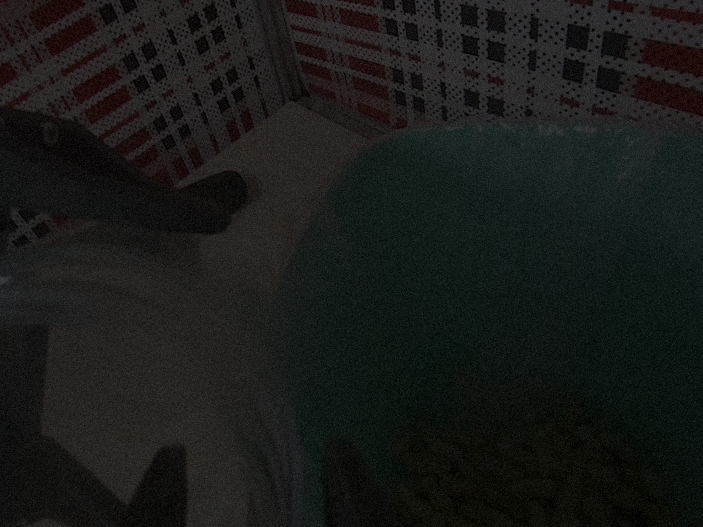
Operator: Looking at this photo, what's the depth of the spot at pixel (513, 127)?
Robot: 10.7 inches.
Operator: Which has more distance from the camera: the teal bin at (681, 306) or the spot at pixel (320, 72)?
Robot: The spot at pixel (320, 72).
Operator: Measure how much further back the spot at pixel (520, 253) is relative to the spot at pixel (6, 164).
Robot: 8.5 inches.
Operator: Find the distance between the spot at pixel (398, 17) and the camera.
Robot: 23.5 inches.
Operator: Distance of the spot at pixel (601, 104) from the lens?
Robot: 20.1 inches.
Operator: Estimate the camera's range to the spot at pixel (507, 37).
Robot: 20.7 inches.
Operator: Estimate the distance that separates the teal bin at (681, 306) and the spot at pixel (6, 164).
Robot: 12.3 inches.
